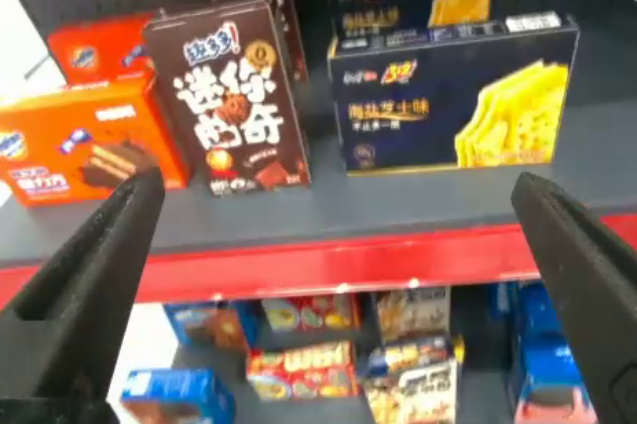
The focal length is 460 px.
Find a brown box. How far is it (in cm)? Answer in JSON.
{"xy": [215, 47], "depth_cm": 30.3}
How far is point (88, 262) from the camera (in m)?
0.089
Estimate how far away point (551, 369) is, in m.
0.513
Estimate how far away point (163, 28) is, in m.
0.299
